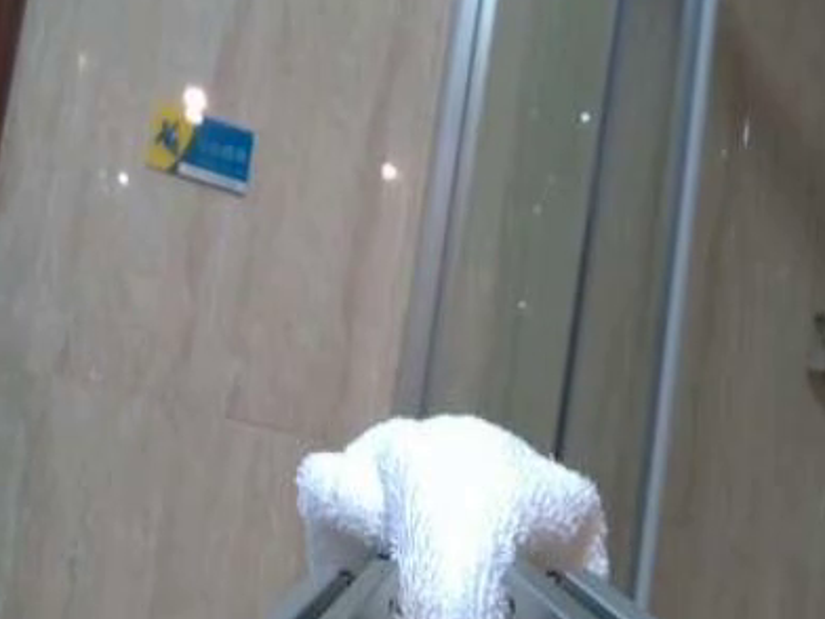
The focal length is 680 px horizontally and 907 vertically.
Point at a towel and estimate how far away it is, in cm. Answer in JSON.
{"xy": [447, 495], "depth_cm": 18.2}
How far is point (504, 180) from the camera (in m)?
0.93
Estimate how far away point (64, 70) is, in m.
0.81
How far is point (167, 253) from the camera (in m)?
0.83
